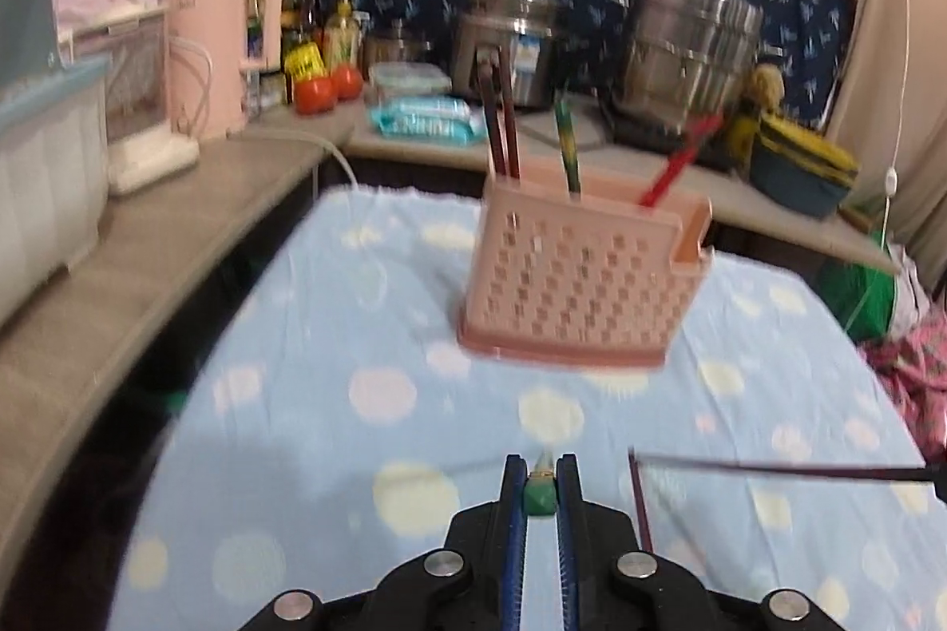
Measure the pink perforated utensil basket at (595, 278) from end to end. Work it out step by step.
True span ≈ 16.0 cm
Endpoints: (571, 365), (607, 172)
Apparent span = sqrt((607 - 571)^2 + (365 - 172)^2) = 196 px
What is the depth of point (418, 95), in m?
0.79
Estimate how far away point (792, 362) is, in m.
0.49
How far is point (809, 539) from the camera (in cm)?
31.1
